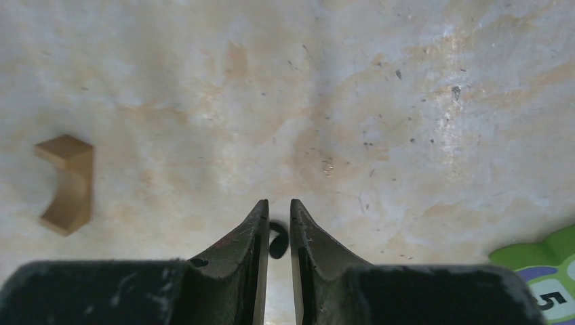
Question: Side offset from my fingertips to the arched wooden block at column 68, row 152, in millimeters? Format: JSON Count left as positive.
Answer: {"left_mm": 148}

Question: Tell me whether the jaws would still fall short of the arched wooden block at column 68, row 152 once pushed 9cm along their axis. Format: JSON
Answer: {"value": false}

